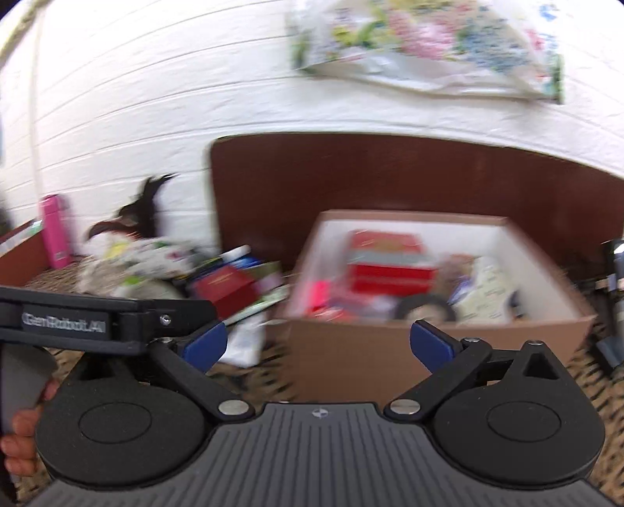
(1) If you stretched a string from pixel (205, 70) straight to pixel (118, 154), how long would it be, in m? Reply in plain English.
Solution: The estimated distance from pixel (118, 154) to pixel (205, 70) is 0.272 m.
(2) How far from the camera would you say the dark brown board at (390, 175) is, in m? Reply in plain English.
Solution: The depth of the dark brown board at (390, 175) is 0.432 m.
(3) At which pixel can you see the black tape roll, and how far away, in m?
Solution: (423, 310), 0.310 m
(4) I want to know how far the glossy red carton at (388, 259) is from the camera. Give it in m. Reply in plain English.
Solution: The z-distance from the camera to the glossy red carton at (388, 259) is 0.346 m.
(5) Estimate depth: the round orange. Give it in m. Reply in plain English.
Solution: I can't spot any round orange.
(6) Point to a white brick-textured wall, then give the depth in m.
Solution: (156, 97), 0.445 m
